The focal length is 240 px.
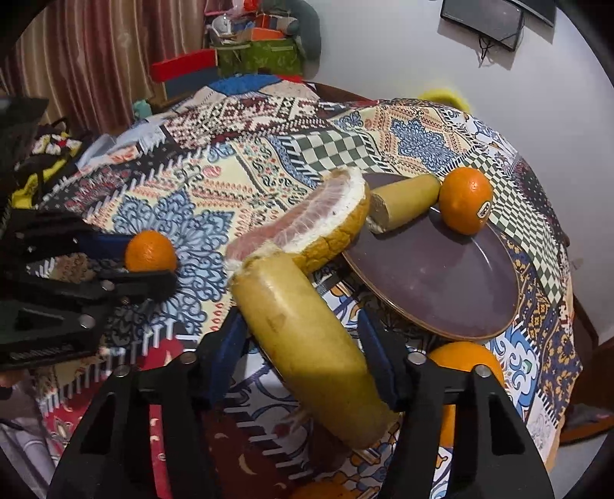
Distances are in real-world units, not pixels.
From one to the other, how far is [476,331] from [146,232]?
22.5cm

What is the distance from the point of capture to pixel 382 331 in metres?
0.091

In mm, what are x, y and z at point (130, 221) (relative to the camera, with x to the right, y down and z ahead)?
(-137, -27, 155)

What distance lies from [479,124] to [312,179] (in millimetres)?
448

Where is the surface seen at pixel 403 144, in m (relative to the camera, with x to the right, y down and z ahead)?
(0.153, -0.162, 0.301)

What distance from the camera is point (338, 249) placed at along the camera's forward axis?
140 millimetres

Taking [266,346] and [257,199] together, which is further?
[257,199]

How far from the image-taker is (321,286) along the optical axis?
0.153 m

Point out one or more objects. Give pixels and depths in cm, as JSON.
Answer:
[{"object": "larger orange", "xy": [466, 359], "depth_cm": 9.1}, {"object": "flat dark purple round plate", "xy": [441, 276], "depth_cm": 16.7}, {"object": "short banana stub", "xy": [403, 204], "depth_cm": 17.3}]

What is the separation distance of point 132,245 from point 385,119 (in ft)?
1.244

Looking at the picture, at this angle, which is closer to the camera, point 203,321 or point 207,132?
point 203,321

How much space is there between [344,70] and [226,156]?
1.489 metres

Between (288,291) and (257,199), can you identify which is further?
(257,199)

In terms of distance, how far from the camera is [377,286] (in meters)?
0.135

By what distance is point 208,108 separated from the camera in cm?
28.8

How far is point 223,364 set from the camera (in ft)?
0.257

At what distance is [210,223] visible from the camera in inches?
6.76

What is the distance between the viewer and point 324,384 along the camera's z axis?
0.086 metres
